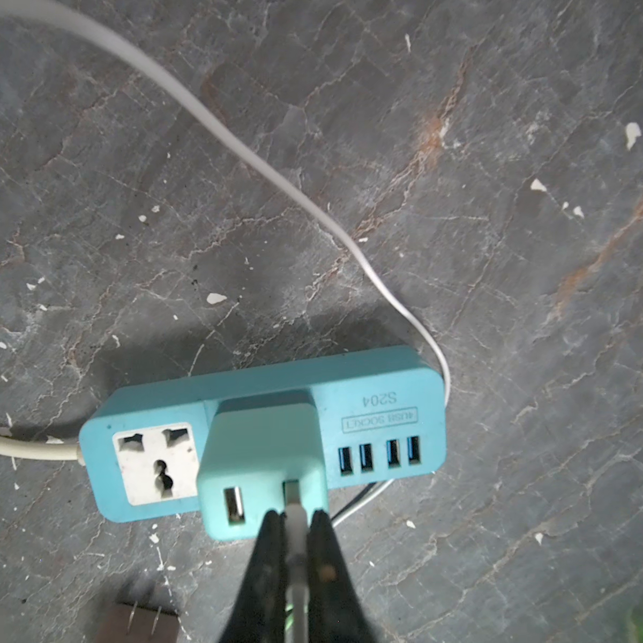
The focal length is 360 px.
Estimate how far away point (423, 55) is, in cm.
15.7
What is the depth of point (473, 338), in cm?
18.6
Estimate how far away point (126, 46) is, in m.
0.150
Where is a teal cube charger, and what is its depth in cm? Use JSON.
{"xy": [262, 449], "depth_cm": 11.6}
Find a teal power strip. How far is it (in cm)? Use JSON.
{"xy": [373, 394], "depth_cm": 15.6}
